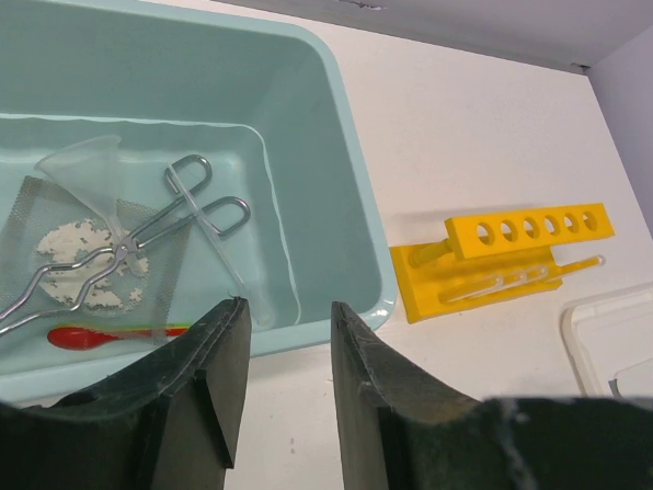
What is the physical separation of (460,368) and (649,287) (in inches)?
14.85

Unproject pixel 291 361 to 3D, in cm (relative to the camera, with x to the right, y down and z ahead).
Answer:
(-3.0, 9.8, 40.0)

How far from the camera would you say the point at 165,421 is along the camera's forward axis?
0.063 m

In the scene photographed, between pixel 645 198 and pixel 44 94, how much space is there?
2.760 feet

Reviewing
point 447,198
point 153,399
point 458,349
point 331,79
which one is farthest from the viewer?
point 447,198

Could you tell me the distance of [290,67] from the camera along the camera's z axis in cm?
34.4

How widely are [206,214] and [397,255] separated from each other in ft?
0.639

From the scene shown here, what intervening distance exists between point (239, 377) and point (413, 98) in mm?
525

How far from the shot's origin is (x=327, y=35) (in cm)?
55.2

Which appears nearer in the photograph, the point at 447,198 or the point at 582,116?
the point at 447,198

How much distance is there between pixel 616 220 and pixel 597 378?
10.30 inches

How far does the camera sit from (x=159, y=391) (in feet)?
0.244

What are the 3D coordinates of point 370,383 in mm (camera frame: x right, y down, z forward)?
(7, 24, 81)

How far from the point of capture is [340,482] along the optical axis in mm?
384

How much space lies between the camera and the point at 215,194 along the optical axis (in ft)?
1.361

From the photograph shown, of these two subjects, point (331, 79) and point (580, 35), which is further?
point (580, 35)

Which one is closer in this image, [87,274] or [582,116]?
[87,274]

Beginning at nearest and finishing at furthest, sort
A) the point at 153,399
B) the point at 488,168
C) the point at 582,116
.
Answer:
the point at 153,399, the point at 488,168, the point at 582,116

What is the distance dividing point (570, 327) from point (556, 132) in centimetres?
30.1

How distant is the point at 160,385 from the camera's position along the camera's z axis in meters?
0.078

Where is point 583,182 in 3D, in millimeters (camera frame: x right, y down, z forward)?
(370, -90, 702)

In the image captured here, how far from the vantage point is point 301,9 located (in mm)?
555

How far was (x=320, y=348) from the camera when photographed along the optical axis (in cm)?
41.7
